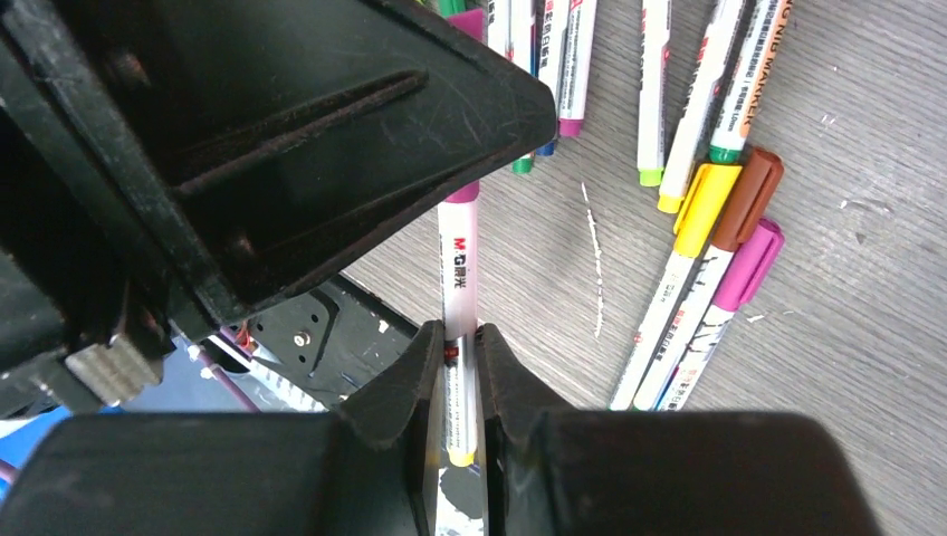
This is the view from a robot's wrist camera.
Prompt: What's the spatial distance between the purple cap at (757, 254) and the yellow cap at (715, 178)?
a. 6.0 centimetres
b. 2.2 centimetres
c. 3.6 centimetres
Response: c.

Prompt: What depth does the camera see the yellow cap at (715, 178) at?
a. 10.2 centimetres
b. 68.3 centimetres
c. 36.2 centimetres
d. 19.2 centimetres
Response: d.

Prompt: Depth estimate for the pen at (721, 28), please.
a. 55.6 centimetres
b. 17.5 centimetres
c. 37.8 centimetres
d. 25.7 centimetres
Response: b.

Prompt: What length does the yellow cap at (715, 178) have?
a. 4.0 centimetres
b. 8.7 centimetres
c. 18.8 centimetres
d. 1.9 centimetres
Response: a.

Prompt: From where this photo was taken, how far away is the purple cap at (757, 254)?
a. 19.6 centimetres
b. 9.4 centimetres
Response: a.

